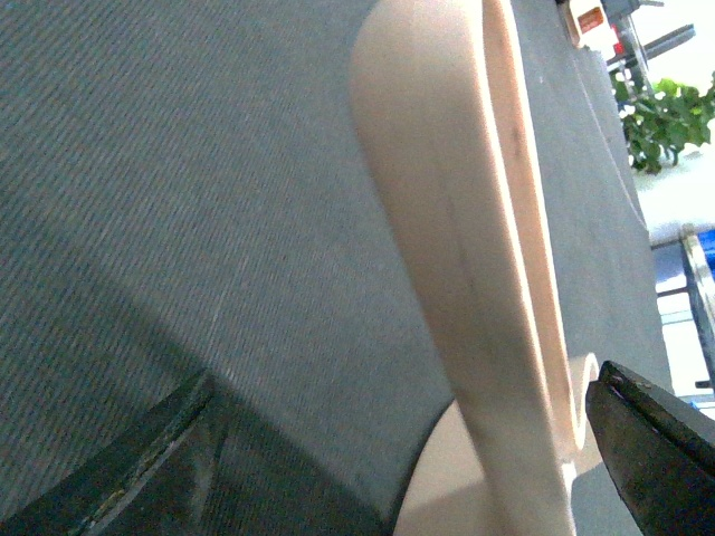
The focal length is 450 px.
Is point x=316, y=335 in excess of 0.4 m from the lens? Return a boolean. False
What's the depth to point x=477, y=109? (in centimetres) 5.5 cm.
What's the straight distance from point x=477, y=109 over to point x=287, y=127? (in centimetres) 14.4 cm.
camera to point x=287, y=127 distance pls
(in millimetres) 184 mm.
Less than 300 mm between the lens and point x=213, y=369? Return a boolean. True
